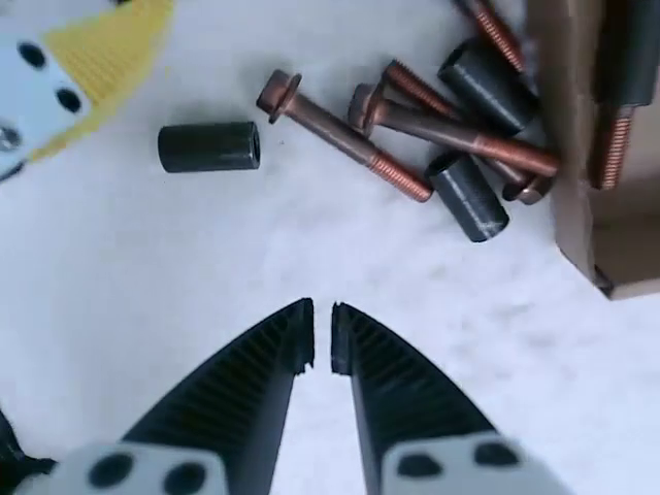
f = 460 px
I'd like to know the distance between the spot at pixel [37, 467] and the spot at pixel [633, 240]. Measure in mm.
299 millimeters
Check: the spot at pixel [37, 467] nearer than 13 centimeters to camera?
no
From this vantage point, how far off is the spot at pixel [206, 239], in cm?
19.5 centimeters
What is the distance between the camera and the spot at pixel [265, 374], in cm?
10.4 centimeters
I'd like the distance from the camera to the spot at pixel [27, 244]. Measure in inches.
7.6 inches
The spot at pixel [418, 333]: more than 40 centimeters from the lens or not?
no
